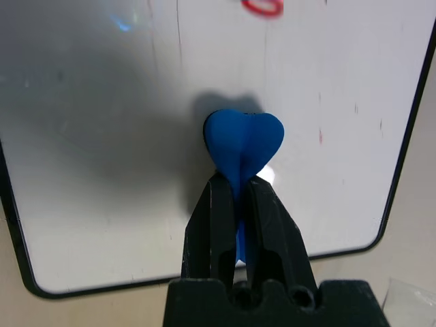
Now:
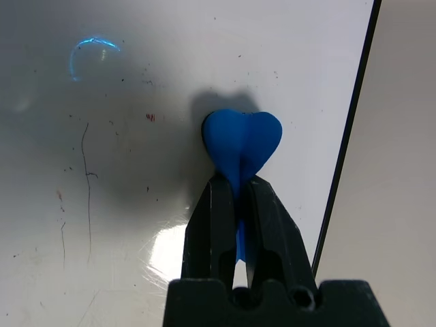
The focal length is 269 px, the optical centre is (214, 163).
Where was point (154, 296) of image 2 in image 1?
hidden
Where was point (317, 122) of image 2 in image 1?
out of view
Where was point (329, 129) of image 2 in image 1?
out of view
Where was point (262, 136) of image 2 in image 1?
moved
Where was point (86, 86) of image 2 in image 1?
out of view
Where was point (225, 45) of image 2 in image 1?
out of view
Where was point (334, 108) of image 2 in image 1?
out of view
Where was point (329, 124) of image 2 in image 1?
out of view
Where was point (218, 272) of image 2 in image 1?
on the gripper
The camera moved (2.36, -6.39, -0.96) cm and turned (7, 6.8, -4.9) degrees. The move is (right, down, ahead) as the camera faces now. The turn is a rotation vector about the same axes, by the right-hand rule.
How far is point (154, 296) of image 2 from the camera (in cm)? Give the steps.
In image 1: hidden, so can't triangulate
Depth by eye ≈ 14.7 cm
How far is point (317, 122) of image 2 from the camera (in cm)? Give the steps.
In image 1: out of view, so can't triangulate
Depth by eye ≈ 15.6 cm
